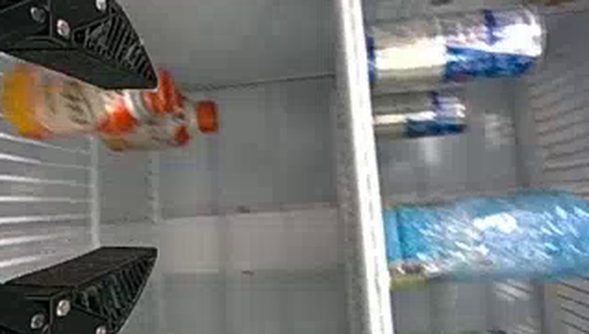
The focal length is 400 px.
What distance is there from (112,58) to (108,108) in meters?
0.19

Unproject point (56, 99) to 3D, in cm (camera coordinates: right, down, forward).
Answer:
(-18.4, -5.2, 30.7)

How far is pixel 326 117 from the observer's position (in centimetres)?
60.3

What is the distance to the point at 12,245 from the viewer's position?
0.34 m

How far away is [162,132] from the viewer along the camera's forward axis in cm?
44.7

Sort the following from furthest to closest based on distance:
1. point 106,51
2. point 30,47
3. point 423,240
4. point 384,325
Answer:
point 423,240
point 384,325
point 106,51
point 30,47

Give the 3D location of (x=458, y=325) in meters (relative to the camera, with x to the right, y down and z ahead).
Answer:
(0.233, 0.226, 0.572)

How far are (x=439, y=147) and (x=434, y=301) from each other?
0.22m

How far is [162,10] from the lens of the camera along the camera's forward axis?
0.36m

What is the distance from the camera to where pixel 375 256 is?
0.812ft

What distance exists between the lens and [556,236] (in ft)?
0.94

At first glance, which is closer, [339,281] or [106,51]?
[106,51]

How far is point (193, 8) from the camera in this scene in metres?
0.36

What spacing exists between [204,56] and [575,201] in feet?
1.32

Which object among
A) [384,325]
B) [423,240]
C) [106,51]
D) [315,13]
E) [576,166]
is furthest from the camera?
[576,166]

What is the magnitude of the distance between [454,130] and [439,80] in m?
0.15

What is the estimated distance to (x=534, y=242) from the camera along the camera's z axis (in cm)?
28.9

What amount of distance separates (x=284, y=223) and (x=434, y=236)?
0.32 m

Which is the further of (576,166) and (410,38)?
(576,166)

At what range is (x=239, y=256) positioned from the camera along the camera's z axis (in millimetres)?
593

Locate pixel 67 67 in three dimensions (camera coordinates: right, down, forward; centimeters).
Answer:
(-8.0, -3.5, 14.0)

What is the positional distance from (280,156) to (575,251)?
397 mm

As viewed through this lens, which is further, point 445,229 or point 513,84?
point 513,84
